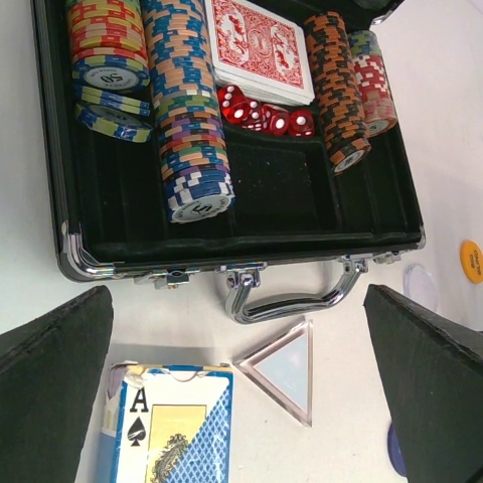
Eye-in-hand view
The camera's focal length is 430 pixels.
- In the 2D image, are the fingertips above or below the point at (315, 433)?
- above
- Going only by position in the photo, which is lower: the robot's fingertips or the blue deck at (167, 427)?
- the blue deck at (167, 427)
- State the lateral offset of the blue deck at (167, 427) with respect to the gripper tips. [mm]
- 36mm to the left
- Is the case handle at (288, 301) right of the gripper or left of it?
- right
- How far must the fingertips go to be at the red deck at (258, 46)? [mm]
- approx. 219mm
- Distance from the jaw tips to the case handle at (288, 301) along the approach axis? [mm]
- approx. 80mm
